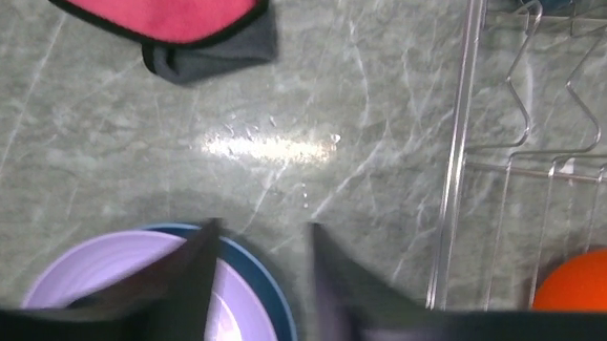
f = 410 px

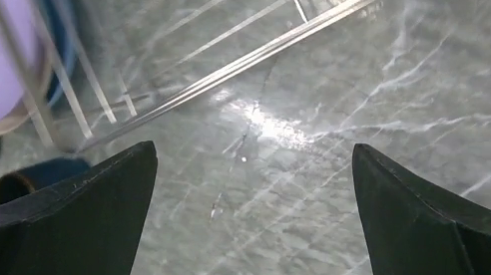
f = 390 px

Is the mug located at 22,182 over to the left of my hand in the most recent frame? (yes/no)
yes
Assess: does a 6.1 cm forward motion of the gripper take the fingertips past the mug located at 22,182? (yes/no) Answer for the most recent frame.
no
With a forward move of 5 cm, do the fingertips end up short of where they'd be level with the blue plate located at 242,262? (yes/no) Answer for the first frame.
yes
